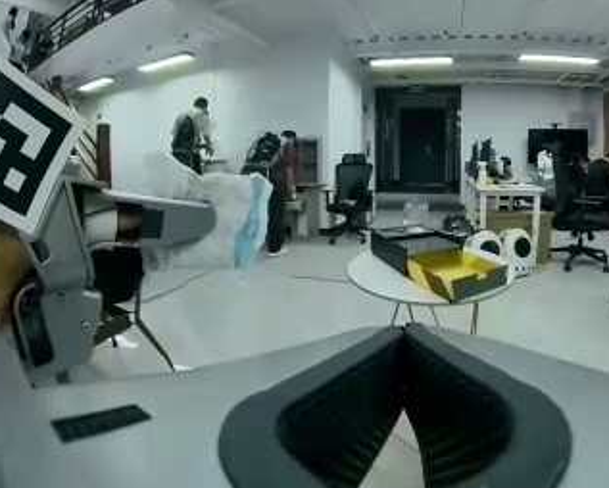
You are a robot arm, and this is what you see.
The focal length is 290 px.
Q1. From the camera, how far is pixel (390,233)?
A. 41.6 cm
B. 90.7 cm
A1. B

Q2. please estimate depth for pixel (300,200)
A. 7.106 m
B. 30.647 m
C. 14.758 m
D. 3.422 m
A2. D

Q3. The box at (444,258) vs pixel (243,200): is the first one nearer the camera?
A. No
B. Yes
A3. A

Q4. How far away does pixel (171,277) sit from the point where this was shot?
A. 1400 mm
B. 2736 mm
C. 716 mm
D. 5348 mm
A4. B

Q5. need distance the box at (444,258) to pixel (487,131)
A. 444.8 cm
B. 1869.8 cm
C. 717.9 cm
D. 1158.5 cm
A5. A

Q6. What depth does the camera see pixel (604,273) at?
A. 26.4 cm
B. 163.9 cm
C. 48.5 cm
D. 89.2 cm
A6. B

